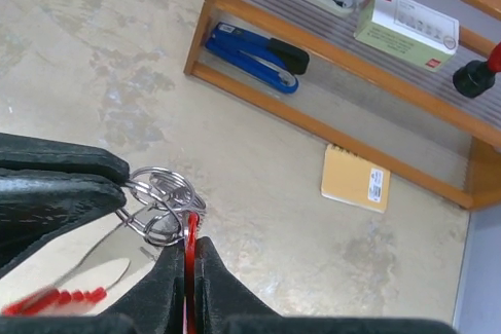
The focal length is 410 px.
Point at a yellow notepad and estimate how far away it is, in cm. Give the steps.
Pixel: (354, 181)
Endpoints: (323, 169), (388, 187)
Span in the image = sqrt((388 - 323)^2 + (187 - 169)^2) = 67 px
Real span: about 10.4 cm
Depth = focal length * real span / span in the image = 410 * 10.4 / 67 = 63.6 cm
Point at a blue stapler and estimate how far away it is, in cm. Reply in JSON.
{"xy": [270, 59], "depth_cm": 58.4}
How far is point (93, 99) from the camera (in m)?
0.562
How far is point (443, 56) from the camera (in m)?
0.468
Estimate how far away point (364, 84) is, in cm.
66.1
